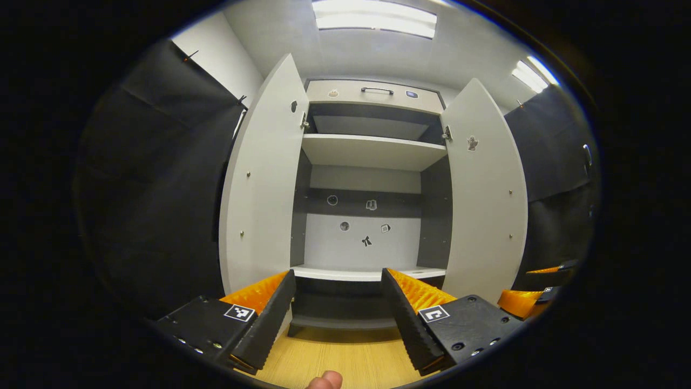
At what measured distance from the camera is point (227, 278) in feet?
0.50

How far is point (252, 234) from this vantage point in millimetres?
227

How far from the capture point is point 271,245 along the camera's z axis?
0.965 feet

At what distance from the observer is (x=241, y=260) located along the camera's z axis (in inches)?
7.50

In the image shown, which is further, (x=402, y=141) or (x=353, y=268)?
(x=353, y=268)

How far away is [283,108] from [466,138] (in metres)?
0.43

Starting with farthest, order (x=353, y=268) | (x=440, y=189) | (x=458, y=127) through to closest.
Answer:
1. (x=353, y=268)
2. (x=440, y=189)
3. (x=458, y=127)

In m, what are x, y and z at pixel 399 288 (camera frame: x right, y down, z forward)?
(0.040, 0.075, 0.104)

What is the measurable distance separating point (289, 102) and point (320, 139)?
15.1 centimetres

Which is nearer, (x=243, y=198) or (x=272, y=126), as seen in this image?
(x=243, y=198)

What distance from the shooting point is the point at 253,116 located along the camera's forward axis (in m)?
0.20

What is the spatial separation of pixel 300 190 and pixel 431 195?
0.45 metres

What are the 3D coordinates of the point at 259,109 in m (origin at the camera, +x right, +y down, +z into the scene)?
(-0.129, -0.152, 0.210)

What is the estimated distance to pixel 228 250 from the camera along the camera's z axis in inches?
6.46

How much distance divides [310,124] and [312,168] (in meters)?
0.22

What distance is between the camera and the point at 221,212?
16.9 centimetres

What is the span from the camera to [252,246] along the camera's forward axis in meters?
0.22

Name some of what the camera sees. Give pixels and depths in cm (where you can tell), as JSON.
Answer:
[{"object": "shoe cabinet", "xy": [372, 179], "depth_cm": 68.6}, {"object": "wooden floor", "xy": [351, 361]}]
